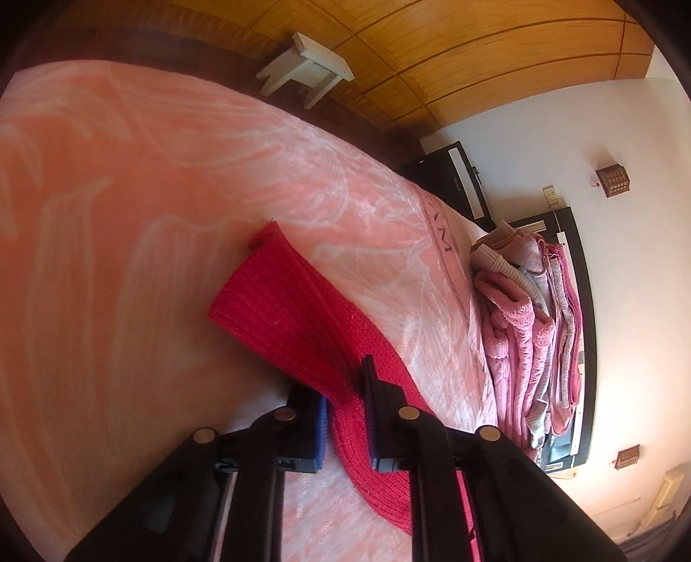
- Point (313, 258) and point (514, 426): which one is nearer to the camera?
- Point (313, 258)
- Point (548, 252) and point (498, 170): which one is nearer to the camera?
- Point (548, 252)
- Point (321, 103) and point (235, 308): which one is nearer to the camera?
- Point (235, 308)
